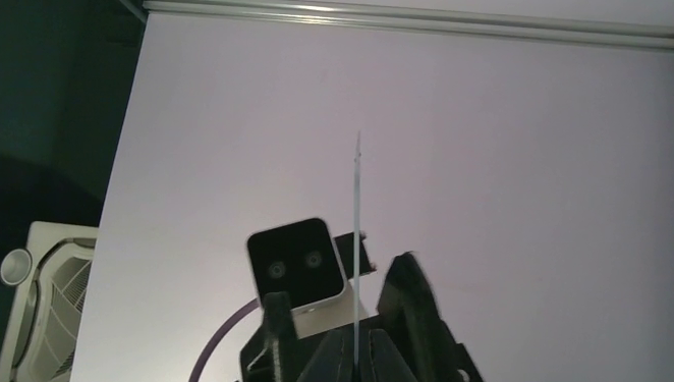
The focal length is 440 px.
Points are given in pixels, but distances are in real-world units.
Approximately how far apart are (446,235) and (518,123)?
222mm

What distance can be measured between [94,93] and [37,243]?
1.955 feet

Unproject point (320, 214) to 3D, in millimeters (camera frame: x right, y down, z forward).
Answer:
(-27, 39, 726)

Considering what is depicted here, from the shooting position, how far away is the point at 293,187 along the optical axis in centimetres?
73.8

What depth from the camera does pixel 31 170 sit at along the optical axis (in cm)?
159.0

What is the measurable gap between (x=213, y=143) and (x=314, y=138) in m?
0.176

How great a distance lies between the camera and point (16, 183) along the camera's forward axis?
5.188ft

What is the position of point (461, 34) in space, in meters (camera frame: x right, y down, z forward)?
(0.215, -0.270, 0.746)

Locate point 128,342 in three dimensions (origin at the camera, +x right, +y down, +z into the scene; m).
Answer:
(-0.342, 0.249, 0.724)

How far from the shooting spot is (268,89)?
770 mm

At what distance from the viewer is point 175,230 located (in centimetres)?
74.7

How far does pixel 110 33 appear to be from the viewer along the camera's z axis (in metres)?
1.665

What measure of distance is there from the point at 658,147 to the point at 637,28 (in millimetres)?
197

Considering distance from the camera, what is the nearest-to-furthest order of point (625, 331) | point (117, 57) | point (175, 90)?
1. point (625, 331)
2. point (175, 90)
3. point (117, 57)

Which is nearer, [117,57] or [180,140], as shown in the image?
[180,140]

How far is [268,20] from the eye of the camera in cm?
79.0

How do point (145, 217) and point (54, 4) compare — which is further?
point (54, 4)

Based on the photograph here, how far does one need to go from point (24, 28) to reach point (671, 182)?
2.076 m

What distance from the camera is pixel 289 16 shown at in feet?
2.559

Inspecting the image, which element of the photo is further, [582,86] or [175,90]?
[175,90]

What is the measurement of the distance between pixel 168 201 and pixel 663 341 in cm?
82.0

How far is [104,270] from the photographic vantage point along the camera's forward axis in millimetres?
749

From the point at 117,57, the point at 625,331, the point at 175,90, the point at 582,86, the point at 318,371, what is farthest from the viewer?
the point at 117,57
